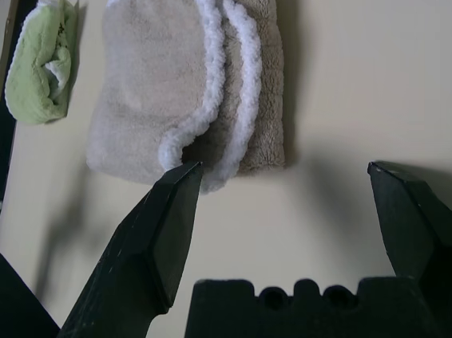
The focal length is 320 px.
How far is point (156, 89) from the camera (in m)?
0.179
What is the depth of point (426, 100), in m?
0.121
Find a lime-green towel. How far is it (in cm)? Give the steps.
Location: (40, 70)
Endpoints: (33, 123), (47, 1)
Size in the image = sqrt((47 - 33)^2 + (123 - 1)^2) = 123 px
Actual size: about 16.4 cm
Depth = focal length * actual size / size in the image = 320 * 16.4 / 123 = 42.7 cm
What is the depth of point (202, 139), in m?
0.161
